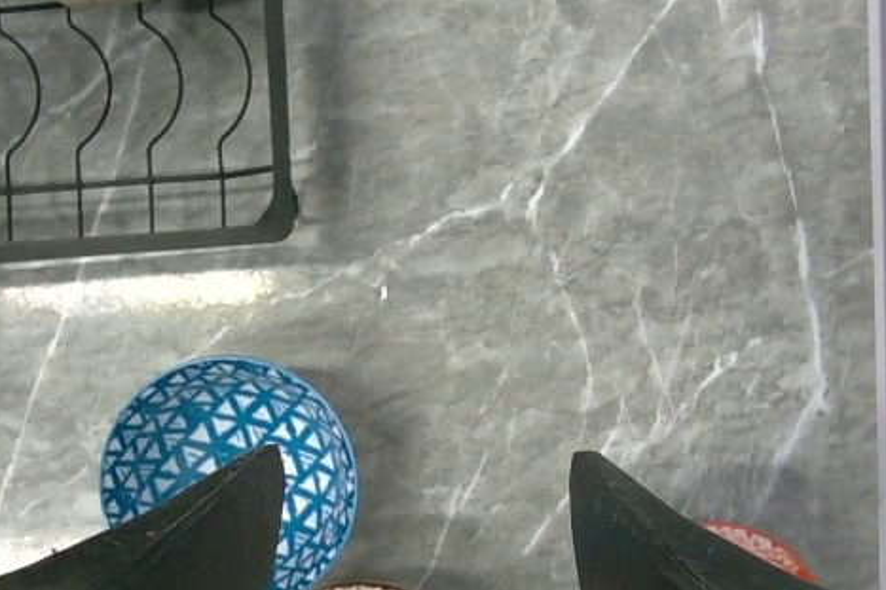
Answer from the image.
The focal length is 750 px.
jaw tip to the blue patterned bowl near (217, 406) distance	9.9 inches
